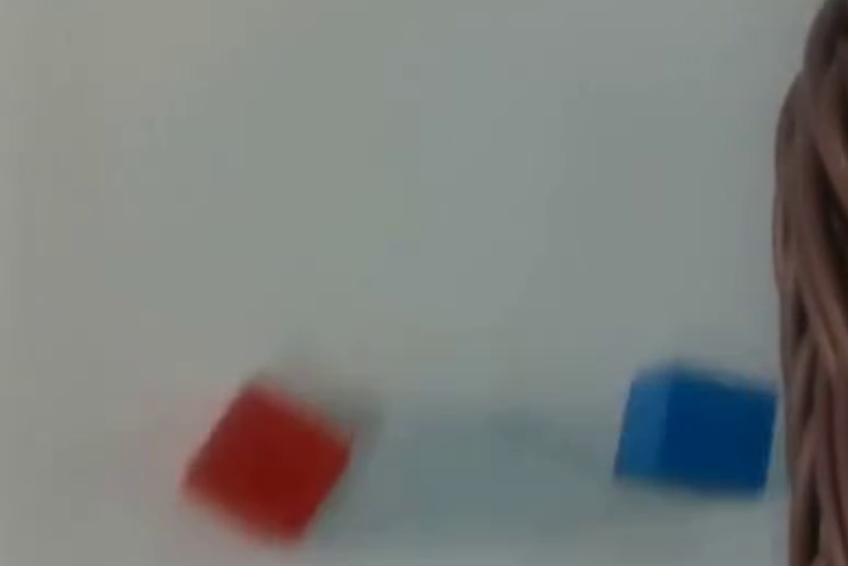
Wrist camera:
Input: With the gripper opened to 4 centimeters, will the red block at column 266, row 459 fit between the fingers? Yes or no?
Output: Yes.
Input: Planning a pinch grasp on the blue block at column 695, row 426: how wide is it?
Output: Measured across, the blue block at column 695, row 426 comes to 3.6 centimeters.
